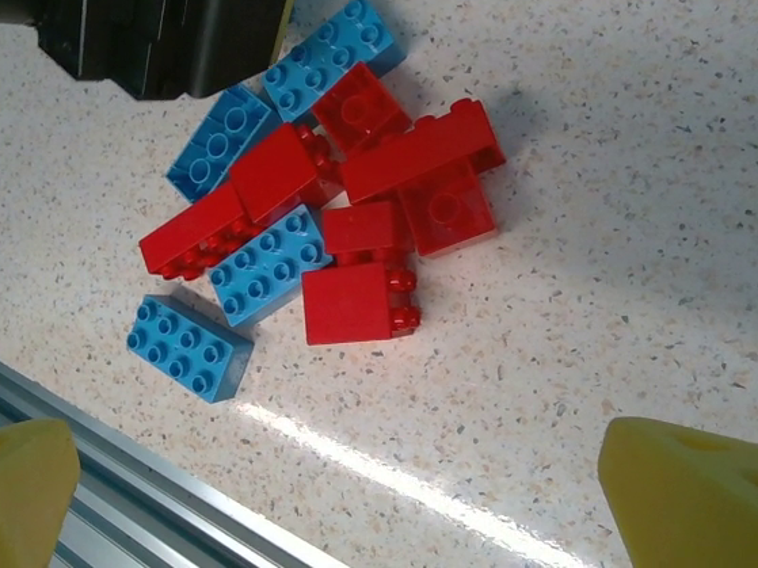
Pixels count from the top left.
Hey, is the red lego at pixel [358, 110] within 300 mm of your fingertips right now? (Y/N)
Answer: Y
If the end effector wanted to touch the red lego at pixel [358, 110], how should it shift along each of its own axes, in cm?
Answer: The hand-frame displacement from the fingertips to the red lego at pixel [358, 110] is 1.1 cm to the right, 2.2 cm up and 17.2 cm forward.
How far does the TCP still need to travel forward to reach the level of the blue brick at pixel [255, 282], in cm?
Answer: I'd say 14.9 cm.
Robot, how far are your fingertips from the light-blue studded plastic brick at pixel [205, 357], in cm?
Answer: Roughly 17.8 cm.
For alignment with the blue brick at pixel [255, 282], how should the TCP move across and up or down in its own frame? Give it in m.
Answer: To line the gripper up with the blue brick at pixel [255, 282] in its own frame, it should move 0.037 m to the left and 0.053 m down.
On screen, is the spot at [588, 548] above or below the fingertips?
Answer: In the shot, the spot at [588, 548] is below the fingertips.
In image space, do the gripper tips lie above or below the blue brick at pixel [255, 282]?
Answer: In the picture, the gripper tips are below the blue brick at pixel [255, 282].
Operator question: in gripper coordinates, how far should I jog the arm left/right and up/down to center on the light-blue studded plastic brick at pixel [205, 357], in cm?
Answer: You'd move 6.2 cm to the left and 9.0 cm down.
